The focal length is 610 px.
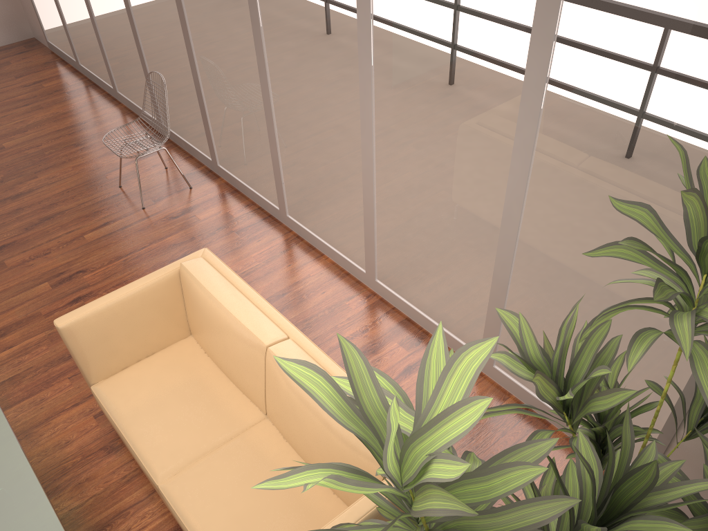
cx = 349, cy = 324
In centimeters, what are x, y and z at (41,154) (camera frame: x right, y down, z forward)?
(-291, -160, 575)

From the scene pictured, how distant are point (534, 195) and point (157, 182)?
3692 mm

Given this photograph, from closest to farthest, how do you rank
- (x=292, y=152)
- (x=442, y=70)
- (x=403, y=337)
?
(x=442, y=70), (x=403, y=337), (x=292, y=152)

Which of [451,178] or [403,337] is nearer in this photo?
[451,178]

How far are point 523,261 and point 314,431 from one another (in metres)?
1.28

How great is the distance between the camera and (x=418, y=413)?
118 cm

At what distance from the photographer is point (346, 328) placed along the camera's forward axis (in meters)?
3.94

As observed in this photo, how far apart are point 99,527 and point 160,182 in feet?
10.5

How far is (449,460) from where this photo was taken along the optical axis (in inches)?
36.5

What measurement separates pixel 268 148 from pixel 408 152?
1.53m

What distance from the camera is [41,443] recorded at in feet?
11.2

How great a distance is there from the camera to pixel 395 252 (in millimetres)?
3734

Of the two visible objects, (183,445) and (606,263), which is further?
(183,445)

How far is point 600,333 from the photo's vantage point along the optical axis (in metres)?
1.85

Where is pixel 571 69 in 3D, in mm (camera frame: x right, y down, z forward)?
(812, -933, 2231)

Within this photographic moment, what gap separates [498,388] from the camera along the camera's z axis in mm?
3538

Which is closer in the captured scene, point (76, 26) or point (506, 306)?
point (506, 306)

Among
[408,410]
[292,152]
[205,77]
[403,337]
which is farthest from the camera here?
[205,77]

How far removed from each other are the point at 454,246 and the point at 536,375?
63.7 inches

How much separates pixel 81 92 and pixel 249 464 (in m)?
5.63

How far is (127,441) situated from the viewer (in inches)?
114

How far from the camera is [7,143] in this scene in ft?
19.5

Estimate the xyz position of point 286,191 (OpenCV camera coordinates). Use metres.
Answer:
(-0.46, -0.97, 4.47)
